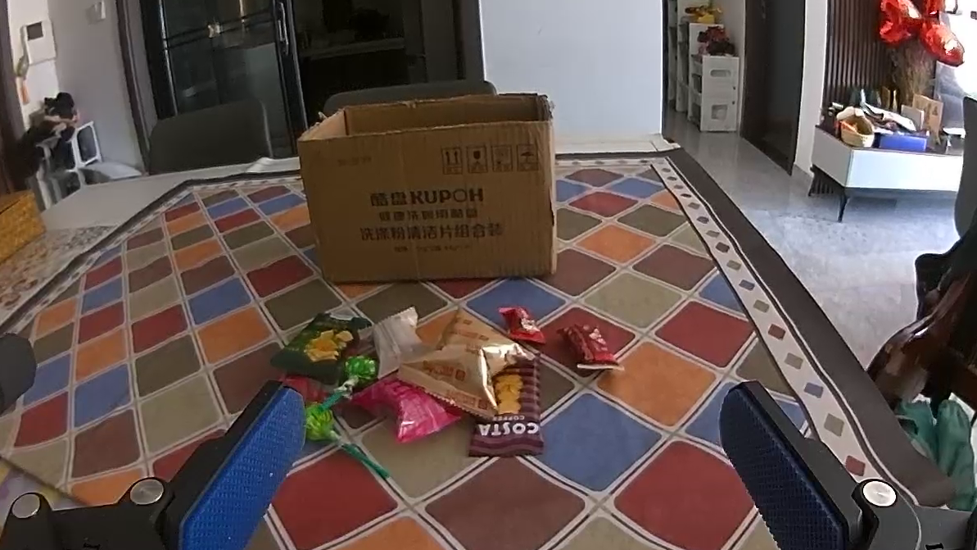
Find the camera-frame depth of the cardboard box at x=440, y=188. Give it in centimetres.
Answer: Close to 43.2 centimetres.
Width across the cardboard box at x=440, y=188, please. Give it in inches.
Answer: Around 8.8 inches, I'd say.
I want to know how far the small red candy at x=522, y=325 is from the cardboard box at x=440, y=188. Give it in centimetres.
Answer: Straight line: 13.8 centimetres.
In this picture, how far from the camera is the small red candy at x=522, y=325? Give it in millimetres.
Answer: It's 387 millimetres away.
